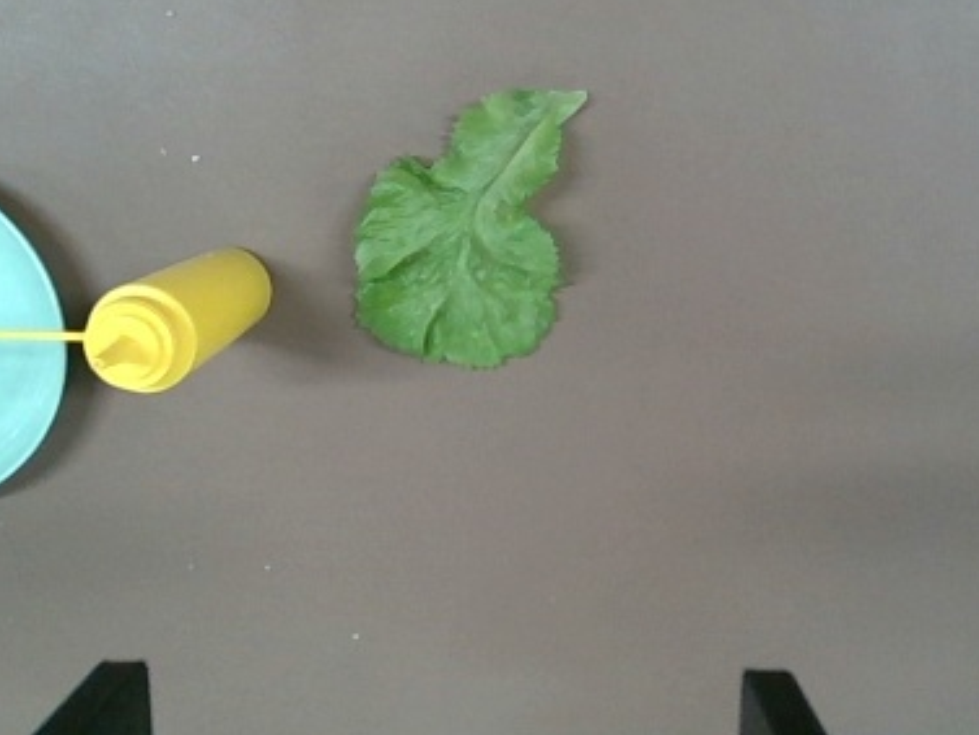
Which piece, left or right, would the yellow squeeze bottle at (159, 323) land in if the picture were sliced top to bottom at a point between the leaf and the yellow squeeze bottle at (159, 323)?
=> left
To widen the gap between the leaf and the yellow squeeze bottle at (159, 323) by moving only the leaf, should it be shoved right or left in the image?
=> right
